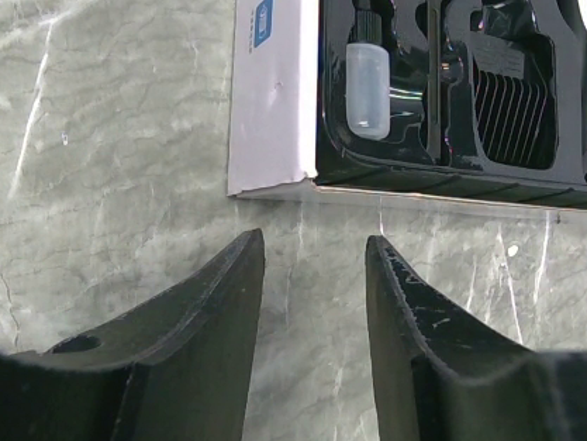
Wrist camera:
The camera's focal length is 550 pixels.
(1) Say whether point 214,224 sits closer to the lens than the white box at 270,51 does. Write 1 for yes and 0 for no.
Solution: 0
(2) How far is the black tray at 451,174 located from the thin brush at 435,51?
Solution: ~4.7 cm
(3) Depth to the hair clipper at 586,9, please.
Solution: ~24.8 cm
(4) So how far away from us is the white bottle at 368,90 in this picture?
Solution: ~18.0 cm
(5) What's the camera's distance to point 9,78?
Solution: ~17.9 cm
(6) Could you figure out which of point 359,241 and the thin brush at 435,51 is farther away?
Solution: Point 359,241
